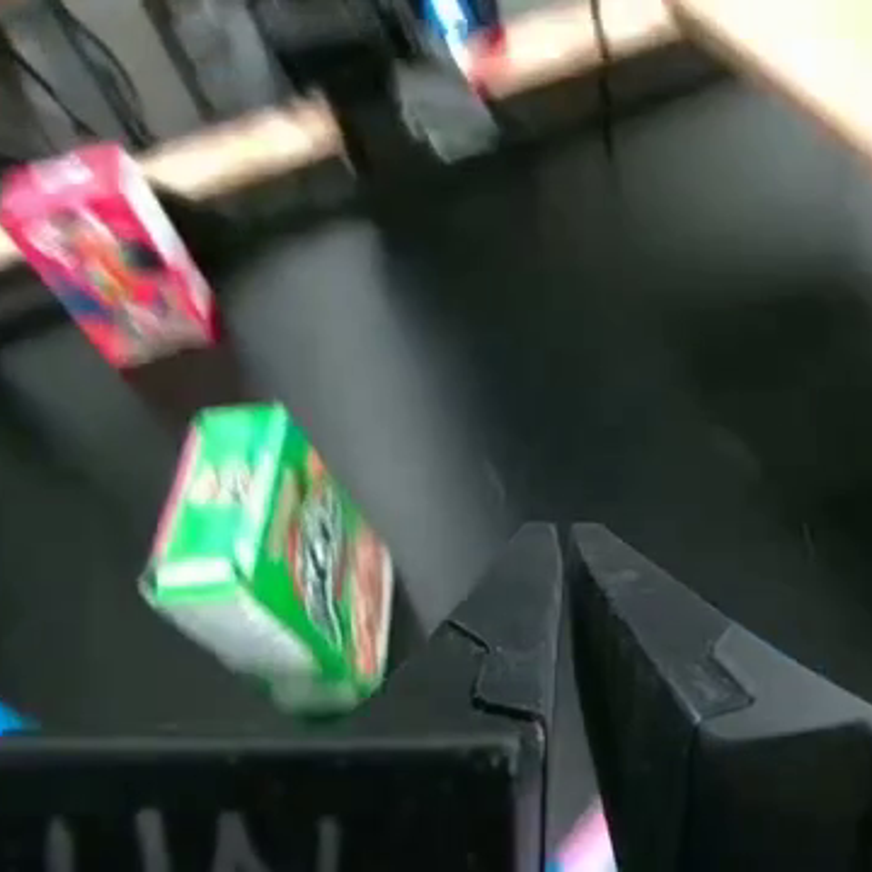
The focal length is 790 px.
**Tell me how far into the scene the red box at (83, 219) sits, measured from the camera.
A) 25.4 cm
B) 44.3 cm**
B)

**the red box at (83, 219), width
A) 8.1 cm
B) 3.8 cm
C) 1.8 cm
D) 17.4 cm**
A)

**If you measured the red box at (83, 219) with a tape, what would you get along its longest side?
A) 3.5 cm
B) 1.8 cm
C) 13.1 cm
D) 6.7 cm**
C)

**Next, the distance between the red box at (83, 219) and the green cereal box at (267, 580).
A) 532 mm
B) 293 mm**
B)

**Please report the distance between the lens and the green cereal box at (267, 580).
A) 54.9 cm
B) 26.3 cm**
B)

